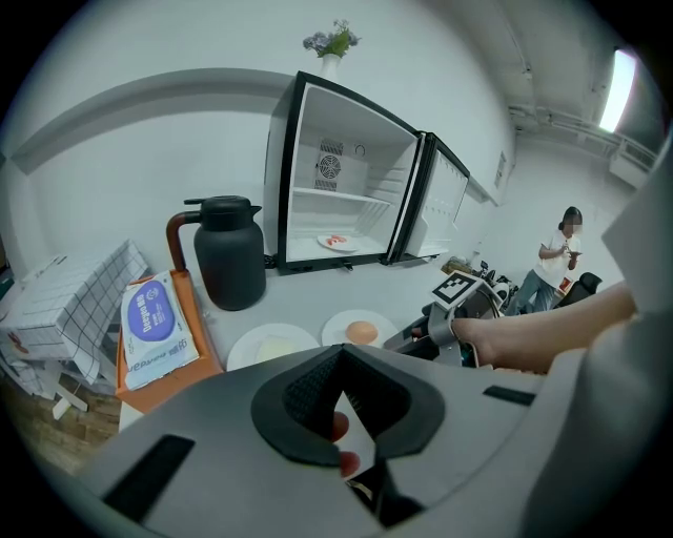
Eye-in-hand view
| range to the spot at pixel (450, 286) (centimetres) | 21 |
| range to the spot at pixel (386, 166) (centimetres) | 52 |
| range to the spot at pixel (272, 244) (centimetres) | 44 |
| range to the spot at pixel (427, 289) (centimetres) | 51 |
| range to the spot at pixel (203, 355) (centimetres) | 15 |
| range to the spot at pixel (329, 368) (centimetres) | 9 |
